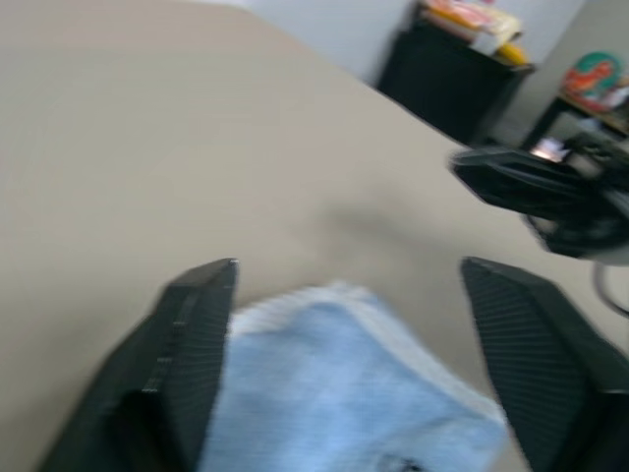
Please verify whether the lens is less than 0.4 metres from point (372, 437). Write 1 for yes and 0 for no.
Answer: 1
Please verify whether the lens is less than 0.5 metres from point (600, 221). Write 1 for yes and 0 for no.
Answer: 1
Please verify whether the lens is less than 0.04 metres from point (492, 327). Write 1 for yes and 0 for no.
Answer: 0
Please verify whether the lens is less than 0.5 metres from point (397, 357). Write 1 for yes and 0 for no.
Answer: 1
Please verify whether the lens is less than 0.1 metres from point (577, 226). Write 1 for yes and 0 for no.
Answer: 0
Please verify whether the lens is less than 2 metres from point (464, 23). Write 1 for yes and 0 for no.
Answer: 1
